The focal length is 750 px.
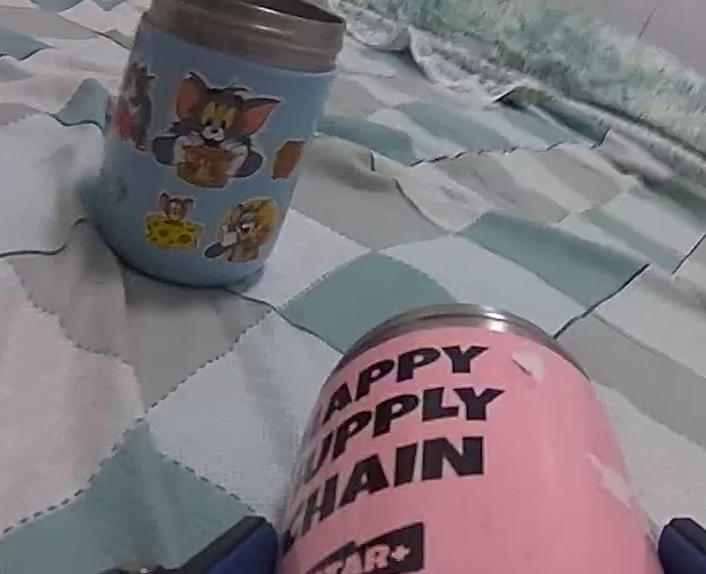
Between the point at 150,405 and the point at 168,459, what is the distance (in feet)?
0.089

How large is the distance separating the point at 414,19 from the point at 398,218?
0.754 metres

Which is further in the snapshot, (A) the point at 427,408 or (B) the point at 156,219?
(B) the point at 156,219

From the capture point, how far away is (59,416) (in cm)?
20.5

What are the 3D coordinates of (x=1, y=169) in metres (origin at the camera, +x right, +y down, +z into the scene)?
(-0.161, -0.055, 0.312)

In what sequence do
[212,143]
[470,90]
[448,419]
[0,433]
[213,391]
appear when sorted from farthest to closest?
[470,90] → [212,143] → [213,391] → [0,433] → [448,419]

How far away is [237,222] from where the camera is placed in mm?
289

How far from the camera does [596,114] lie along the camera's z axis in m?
0.949

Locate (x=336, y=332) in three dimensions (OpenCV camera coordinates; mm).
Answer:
(-7, 18, 306)

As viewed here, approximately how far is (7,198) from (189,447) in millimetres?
152

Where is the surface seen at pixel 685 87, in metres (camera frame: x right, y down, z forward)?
(0.471, -0.299, 0.984)

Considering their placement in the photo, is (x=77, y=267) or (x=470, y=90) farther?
(x=470, y=90)

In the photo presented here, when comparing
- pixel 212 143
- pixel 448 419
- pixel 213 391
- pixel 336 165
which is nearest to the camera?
pixel 448 419

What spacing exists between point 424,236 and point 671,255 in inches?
13.00

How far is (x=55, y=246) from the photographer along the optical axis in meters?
0.276

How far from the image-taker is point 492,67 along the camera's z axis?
1008 millimetres

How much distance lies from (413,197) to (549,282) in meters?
0.108

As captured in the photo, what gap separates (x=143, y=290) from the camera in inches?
11.24

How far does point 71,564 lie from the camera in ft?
0.525

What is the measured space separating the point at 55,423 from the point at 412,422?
0.409 feet

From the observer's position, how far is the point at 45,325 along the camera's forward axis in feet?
0.777

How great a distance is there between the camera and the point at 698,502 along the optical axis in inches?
11.18

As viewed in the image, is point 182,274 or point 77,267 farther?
point 182,274
